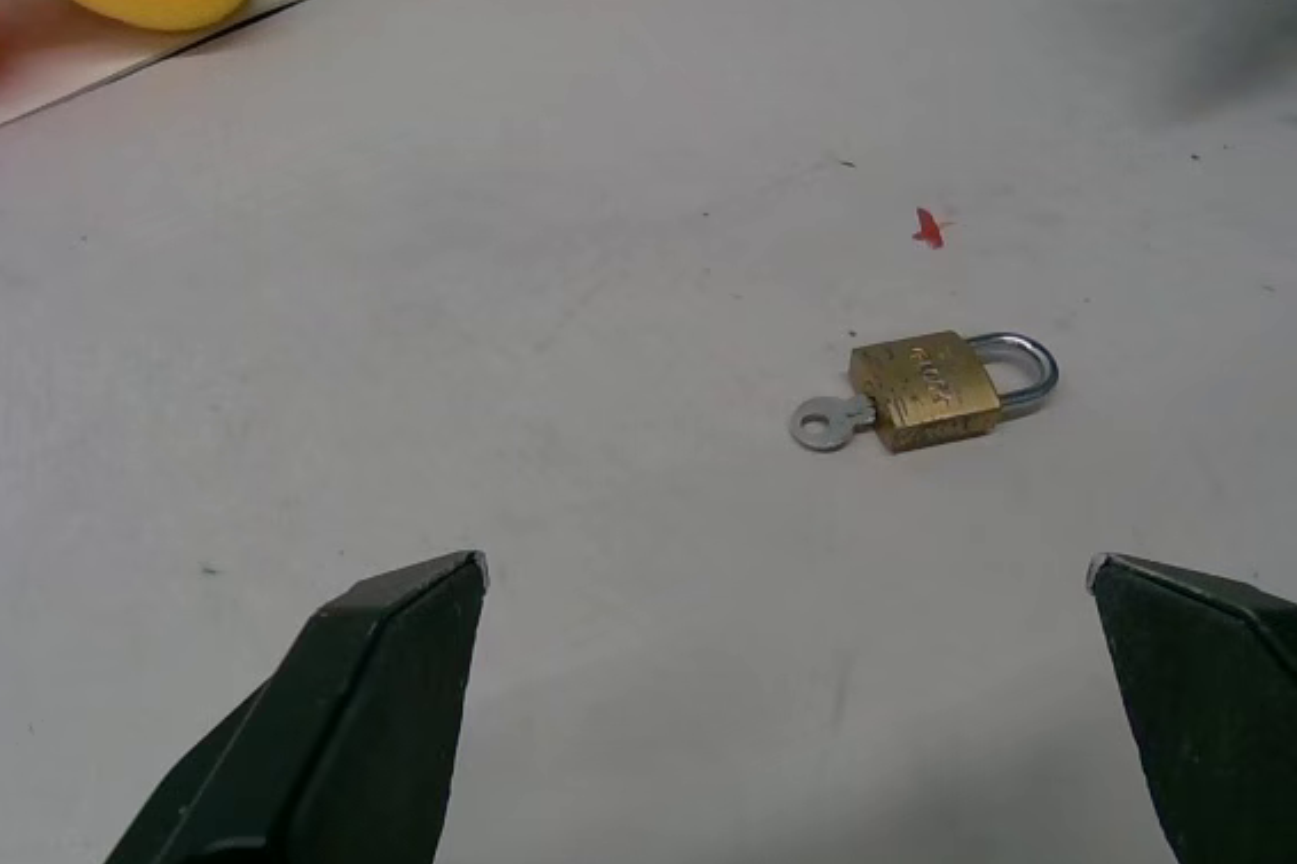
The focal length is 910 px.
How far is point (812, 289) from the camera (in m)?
0.198
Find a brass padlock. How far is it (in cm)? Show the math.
Pixel: (926, 388)
Edges: (793, 415), (1057, 368)
Size in the image = sqrt((1057 - 793)^2 + (415 - 368)^2) = 268 px
Physical size ≈ 5.5 cm
Depth = focal length * physical size / size in the image = 910 * 5.5 / 268 = 18.7 cm
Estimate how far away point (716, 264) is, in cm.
20.2
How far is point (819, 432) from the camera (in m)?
0.173
